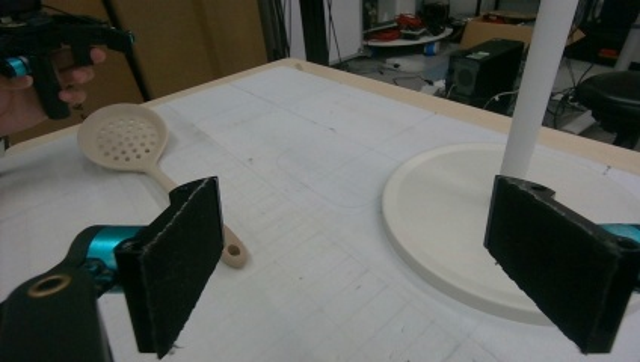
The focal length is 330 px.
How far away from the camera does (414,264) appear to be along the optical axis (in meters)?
0.243

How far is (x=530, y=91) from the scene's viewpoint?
0.725ft

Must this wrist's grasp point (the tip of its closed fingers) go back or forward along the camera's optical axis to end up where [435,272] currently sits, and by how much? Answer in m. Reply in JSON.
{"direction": "forward", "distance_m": 0.117}

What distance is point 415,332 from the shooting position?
20.8 cm

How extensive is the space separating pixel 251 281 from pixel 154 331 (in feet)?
0.641

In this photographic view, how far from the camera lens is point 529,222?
0.082m

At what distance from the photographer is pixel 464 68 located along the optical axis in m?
1.566

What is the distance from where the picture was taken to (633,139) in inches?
36.13

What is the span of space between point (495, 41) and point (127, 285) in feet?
6.767

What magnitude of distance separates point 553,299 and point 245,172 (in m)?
0.338

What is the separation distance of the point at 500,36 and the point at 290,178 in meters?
2.217

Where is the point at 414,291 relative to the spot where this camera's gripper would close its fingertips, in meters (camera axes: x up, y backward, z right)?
(-0.072, -0.120, 0.058)

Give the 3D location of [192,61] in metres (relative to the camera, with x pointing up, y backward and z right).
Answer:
(0.591, -1.617, -0.629)

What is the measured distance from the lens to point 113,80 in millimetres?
1431

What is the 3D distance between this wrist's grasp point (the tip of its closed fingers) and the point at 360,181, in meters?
0.234

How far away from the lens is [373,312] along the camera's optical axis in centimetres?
22.2

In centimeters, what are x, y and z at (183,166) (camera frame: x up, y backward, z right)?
(1.7, -40.8, -16.9)

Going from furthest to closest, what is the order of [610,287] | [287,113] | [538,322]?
[287,113] → [538,322] → [610,287]

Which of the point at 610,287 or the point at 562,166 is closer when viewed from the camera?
the point at 610,287

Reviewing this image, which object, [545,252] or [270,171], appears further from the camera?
[270,171]

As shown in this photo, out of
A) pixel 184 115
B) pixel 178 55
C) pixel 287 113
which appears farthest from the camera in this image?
pixel 178 55

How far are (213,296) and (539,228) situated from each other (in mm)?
227

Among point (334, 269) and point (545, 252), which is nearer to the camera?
point (545, 252)

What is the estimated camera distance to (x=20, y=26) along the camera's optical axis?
0.319 m

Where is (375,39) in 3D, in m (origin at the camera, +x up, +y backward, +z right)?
(1.199, -2.789, 0.474)

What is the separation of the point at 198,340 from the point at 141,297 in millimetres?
181

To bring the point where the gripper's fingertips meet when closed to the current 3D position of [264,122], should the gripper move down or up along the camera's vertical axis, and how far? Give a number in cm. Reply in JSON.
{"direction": "up", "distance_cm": 9.2}
